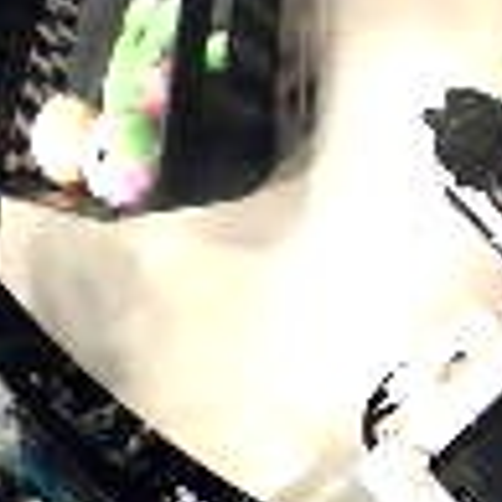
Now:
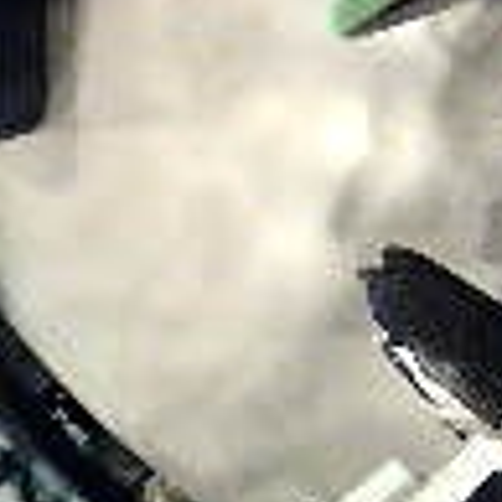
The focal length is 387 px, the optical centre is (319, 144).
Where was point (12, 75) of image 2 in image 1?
[259, 144]
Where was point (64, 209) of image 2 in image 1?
[275, 260]
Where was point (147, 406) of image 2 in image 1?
[333, 441]
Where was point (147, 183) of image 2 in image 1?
[388, 221]
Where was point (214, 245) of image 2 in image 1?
[449, 256]
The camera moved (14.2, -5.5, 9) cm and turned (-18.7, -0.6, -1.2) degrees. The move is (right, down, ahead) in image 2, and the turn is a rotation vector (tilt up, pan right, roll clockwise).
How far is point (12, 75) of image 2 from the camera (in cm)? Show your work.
In image 1: (259, 144)
Lens distortion: too large to triangulate
Estimated depth ≈ 19.4 cm
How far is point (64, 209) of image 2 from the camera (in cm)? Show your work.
In image 1: (275, 260)
Lens distortion: too large to triangulate
Estimated depth ≈ 23.8 cm
